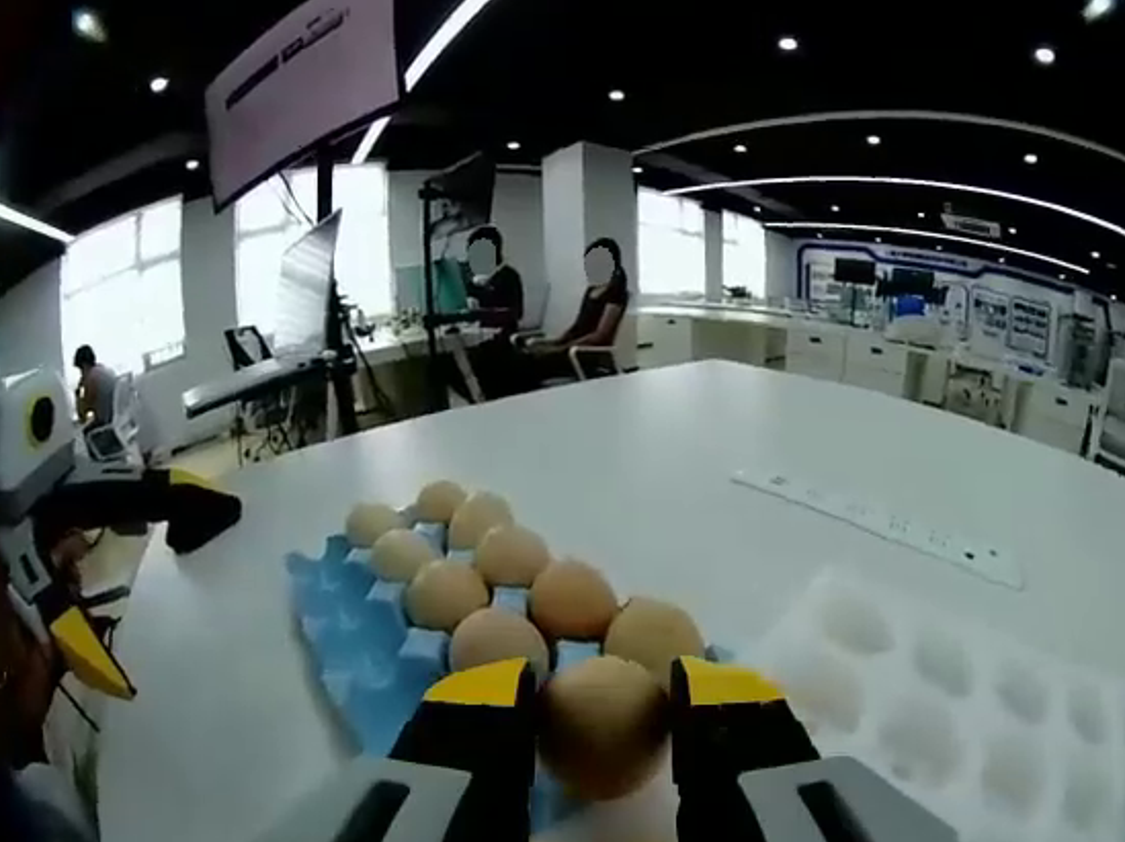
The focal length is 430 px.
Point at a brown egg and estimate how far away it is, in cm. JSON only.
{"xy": [570, 597], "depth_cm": 18.6}
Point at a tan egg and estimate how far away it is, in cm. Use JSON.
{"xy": [603, 730], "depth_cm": 9.1}
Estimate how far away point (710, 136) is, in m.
3.485
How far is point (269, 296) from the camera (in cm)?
314.1
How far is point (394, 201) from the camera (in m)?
3.685
